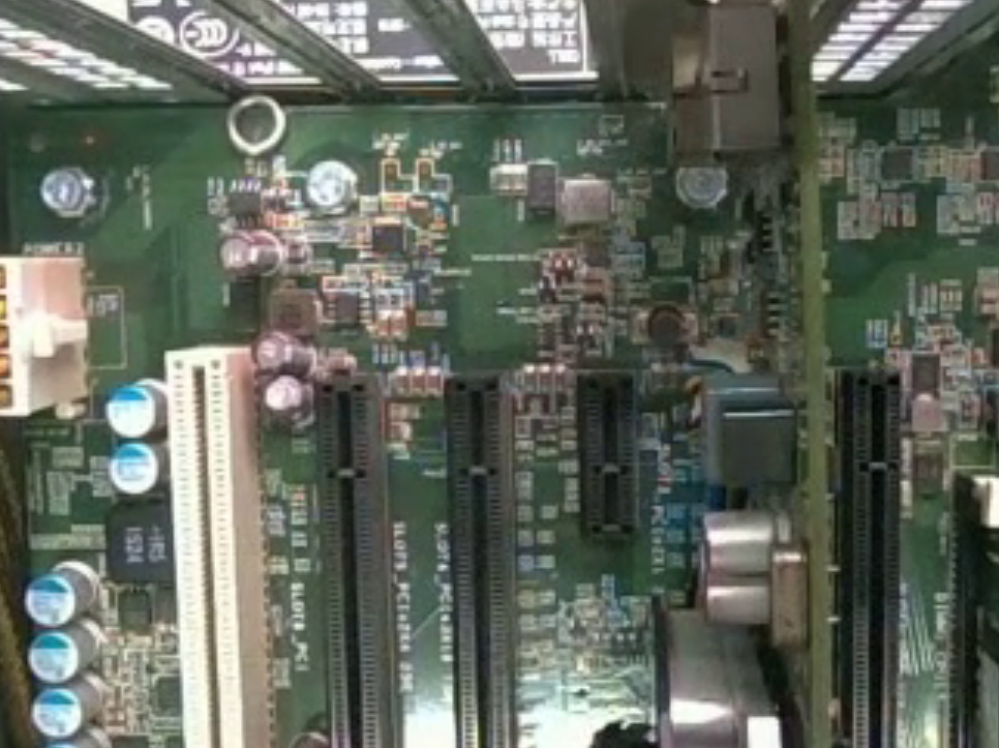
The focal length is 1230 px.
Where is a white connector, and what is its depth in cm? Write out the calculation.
Location: (212, 420)
Edges: (180, 627), (264, 623)
Size in pixels = √((264 − 180)² + (627 − 623)²) = 84 px
Physical size ≈ 1.2 cm
Distance = focal length × physical size ÷ size in pixels = 1230 × 1.2 ÷ 84 = 17.6 cm
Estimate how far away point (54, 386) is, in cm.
18.2
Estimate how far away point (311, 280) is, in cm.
19.3
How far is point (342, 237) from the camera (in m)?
0.192
